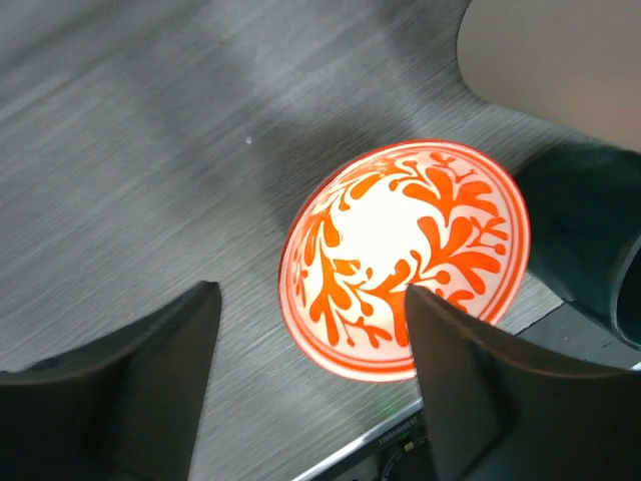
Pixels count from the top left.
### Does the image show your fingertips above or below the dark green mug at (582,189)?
below

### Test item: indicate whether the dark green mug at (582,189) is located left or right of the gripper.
right

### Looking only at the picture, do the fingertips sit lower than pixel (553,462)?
no

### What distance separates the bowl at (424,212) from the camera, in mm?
199

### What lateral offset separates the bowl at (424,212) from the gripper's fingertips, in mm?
right 56

